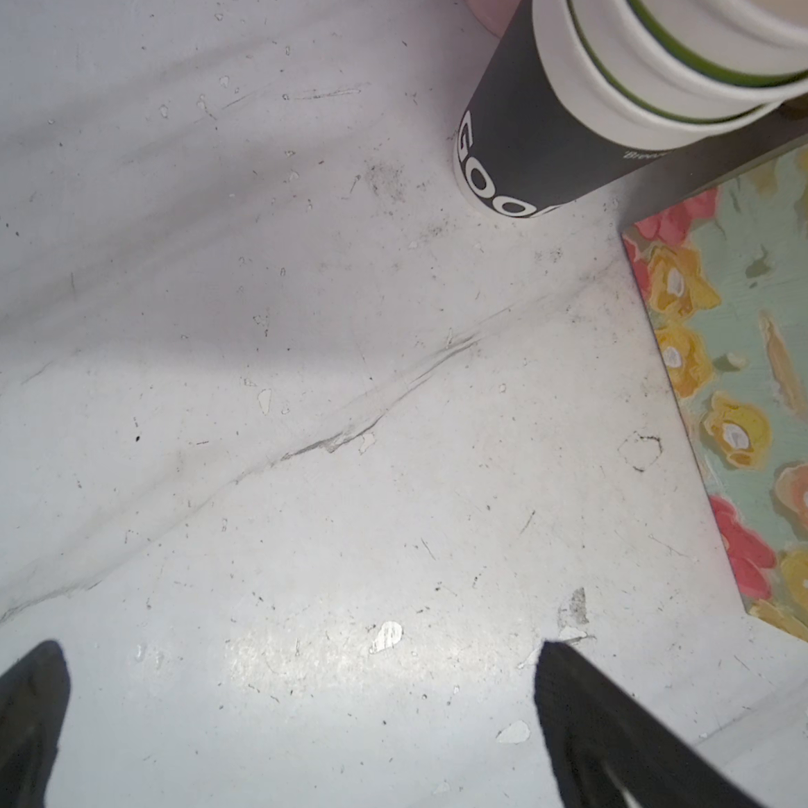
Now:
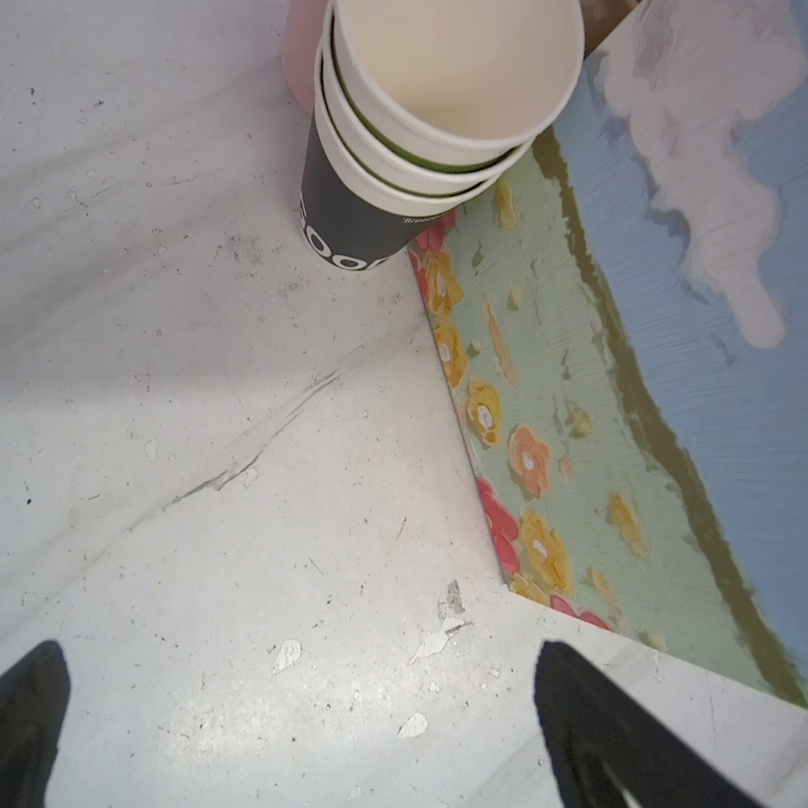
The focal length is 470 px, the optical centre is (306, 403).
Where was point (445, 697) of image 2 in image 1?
hidden
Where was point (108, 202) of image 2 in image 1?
[239, 115]
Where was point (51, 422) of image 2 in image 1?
[164, 358]
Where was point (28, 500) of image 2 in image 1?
[137, 437]
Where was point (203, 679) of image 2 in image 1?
[298, 646]
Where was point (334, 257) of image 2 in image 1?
[497, 198]
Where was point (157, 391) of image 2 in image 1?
[276, 336]
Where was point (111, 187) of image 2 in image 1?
[244, 98]
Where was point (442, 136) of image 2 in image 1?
[769, 20]
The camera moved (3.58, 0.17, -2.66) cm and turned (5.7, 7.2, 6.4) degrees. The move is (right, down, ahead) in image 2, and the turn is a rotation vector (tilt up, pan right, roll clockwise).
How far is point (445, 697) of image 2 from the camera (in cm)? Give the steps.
Match in image 1: hidden, so can't triangulate
Depth by eye ≈ 27.4 cm
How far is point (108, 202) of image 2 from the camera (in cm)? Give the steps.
Match in image 1: (239, 115)
Lens distortion: small, but non-square pixels can throw off triangulation
Depth by eye ≈ 26.8 cm
